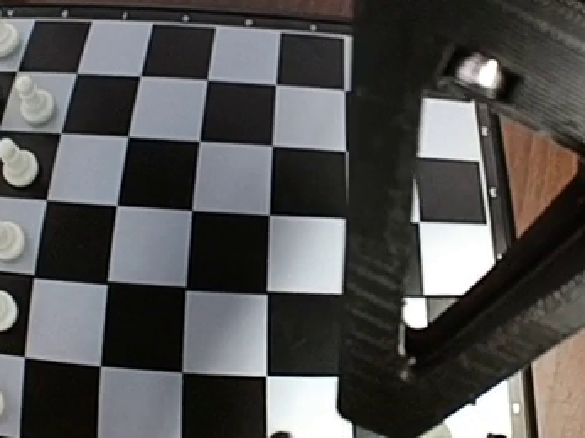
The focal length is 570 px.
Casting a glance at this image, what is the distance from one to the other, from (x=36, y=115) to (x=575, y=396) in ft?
0.89

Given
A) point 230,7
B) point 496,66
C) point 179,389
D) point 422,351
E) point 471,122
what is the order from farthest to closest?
point 230,7
point 471,122
point 179,389
point 422,351
point 496,66

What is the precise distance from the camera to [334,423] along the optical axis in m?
0.20

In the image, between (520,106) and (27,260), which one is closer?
(520,106)

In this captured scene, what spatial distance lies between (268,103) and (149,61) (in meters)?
0.06

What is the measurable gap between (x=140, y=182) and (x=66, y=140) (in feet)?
0.13

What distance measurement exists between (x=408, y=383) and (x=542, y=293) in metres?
0.03

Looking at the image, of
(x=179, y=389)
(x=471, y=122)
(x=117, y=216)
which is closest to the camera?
(x=179, y=389)

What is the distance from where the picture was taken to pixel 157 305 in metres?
0.21

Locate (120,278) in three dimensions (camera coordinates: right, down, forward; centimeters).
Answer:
(-6.8, 2.4, 21.6)

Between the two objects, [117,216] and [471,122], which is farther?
[471,122]

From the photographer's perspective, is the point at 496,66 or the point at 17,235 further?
the point at 17,235

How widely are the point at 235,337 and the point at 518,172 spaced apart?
0.16 m

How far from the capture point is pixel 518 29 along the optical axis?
56 millimetres

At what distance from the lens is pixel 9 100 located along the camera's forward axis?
24.0 cm

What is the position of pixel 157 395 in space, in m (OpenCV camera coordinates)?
(-0.051, 0.065, 0.202)

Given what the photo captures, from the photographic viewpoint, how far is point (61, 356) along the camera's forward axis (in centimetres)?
20.3

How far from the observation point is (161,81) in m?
0.25

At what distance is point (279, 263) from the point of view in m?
0.22

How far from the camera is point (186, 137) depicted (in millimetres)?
240

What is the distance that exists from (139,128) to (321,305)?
0.354ft

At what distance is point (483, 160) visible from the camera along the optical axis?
9.81 inches

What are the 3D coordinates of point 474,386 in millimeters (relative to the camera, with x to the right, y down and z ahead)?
(28, 27, 85)
